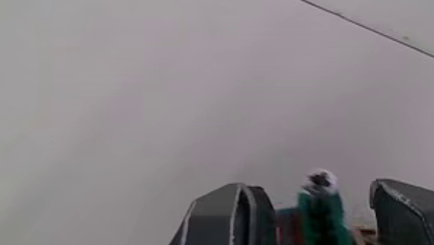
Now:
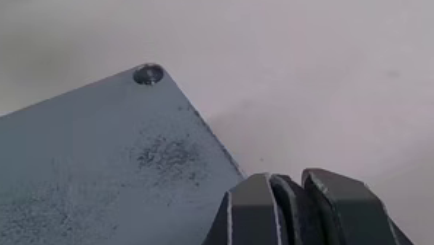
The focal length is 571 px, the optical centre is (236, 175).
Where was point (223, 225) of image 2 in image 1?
on the gripper
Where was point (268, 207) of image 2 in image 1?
on the gripper
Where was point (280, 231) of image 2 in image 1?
on the gripper
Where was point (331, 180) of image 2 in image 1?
on the gripper
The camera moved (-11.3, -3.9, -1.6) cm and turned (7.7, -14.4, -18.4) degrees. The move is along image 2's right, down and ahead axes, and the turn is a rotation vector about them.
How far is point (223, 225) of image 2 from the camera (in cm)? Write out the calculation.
Match in image 1: it moves with the camera, so can't triangulate
Estimated depth ≈ 7.4 cm
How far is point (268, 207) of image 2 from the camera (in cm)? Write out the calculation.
Match in image 1: it moves with the camera, so can't triangulate
Estimated depth ≈ 7.7 cm
